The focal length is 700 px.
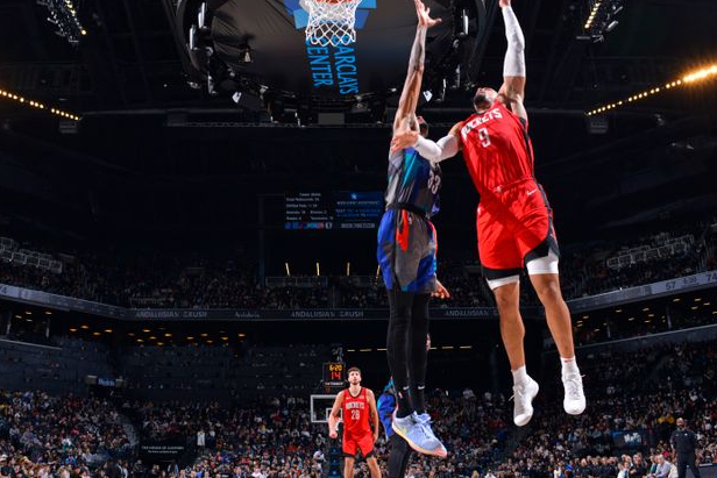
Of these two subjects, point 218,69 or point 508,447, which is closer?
point 218,69

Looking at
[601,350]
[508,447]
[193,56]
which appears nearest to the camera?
[193,56]

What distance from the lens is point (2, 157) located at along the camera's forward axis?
1282 inches

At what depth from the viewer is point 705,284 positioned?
100 feet

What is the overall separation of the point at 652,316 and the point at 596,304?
4306mm

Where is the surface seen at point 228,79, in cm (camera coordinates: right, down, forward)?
(-289, -354, 1535)

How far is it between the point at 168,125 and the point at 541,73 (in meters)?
14.0

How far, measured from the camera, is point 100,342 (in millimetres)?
35983

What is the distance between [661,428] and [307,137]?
55.9ft

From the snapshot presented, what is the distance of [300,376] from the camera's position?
34498 mm

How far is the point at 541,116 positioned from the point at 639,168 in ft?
32.4

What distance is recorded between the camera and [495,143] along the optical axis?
5.05 m

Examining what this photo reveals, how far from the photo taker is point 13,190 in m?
32.8

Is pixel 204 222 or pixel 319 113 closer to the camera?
pixel 319 113

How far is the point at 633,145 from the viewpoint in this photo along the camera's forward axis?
28959 mm

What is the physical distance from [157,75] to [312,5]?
1597 centimetres

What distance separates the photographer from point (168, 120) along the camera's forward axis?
2646 cm

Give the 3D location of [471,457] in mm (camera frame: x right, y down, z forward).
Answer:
(4386, 8492, 27871)

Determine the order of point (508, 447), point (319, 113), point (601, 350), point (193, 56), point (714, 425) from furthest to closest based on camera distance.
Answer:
point (601, 350), point (508, 447), point (714, 425), point (319, 113), point (193, 56)

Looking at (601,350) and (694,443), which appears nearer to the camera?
(694,443)

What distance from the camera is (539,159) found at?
3295cm

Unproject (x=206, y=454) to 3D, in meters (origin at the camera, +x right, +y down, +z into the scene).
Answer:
(-6.06, 8.56, 27.96)

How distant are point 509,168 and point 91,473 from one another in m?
22.9
